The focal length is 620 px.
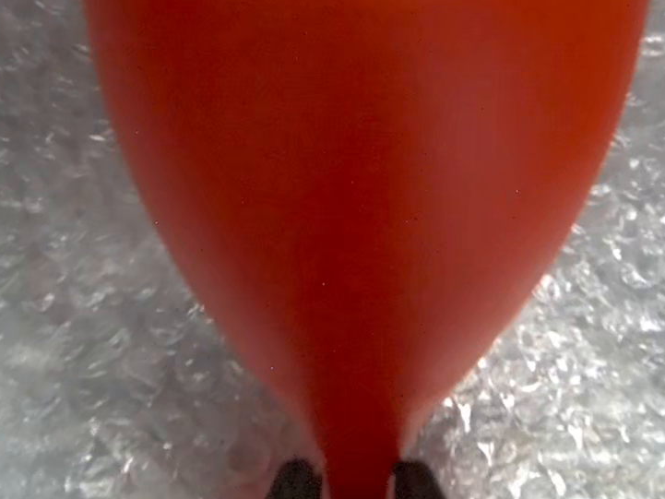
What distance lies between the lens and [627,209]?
0.133 metres

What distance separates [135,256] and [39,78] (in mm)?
41

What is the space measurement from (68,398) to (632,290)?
0.414ft

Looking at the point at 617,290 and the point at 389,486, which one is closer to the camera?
the point at 389,486

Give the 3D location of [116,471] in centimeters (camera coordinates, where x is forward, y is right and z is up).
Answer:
(14.8, -4.7, -4.5)

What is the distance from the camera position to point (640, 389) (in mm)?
141

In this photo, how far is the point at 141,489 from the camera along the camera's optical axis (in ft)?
0.487

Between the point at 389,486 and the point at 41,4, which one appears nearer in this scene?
the point at 389,486

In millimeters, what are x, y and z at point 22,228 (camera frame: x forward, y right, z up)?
(138, -66, 5)

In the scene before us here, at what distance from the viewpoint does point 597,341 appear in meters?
0.139

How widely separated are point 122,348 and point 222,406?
0.025 metres

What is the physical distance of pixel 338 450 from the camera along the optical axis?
3.74 inches

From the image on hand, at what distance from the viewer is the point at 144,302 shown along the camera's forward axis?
0.460 ft

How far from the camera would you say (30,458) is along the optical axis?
0.485 ft

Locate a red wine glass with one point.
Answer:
[370, 13]

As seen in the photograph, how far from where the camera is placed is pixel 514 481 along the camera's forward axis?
146 mm

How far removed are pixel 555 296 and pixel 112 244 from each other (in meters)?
0.097
